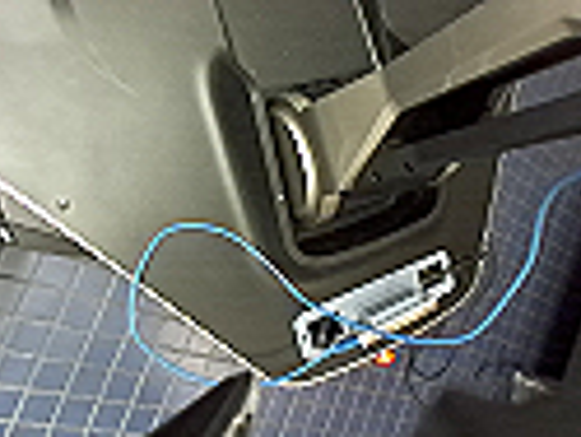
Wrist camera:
Q1. Can you estimate how far pixel (x=471, y=234) is from the floor located at (x=30, y=350)? Tell me briefly.
A1. About 26.1 in apart.

Q2. Can you estimate how far pixel (x=318, y=146) is from pixel (x=513, y=309)? Tell me briefly.
A2. About 40.2 in apart.

Q3. Can you estimate how far pixel (x=295, y=169) is from pixel (x=220, y=155)? Tell me briefly.
A3. About 3.2 in apart.

